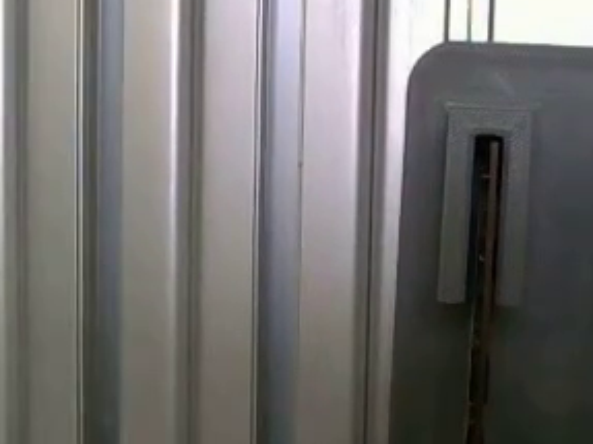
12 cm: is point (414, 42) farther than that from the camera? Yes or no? Yes
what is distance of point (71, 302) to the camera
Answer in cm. 18.7
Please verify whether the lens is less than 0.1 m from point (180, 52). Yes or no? No
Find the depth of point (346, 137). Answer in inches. 6.8
